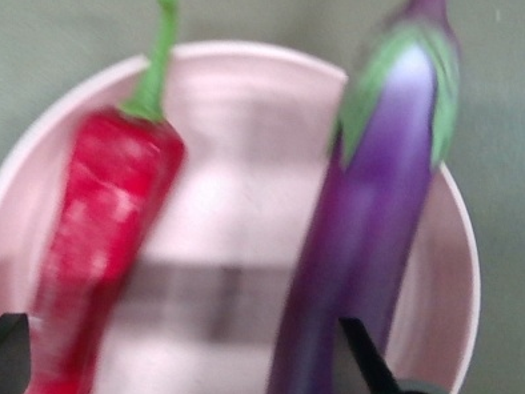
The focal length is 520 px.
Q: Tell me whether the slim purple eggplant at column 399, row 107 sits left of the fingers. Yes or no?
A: no
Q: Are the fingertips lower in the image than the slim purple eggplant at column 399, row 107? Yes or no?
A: yes
